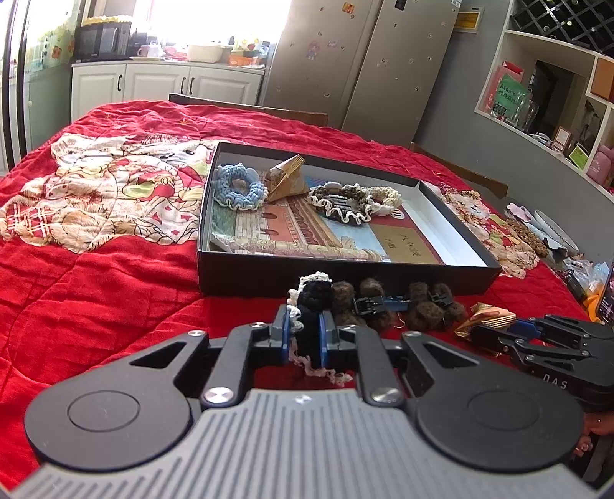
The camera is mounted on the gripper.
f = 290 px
The point at 314,267 is how far from the camera? Write numbers in words. -> two hundred three millimetres
Give me the depth of the blue scrunchie @ 238,186. Write numbers in words. -> three hundred millimetres
How far back from the lens is the black box @ 345,275? Write numbers in words. -> two hundred eleven millimetres
I'm wondering how far the blue scrunchie @ 238,186 is from the black box @ 345,275. Write numbers in words. -> one hundred sixty millimetres
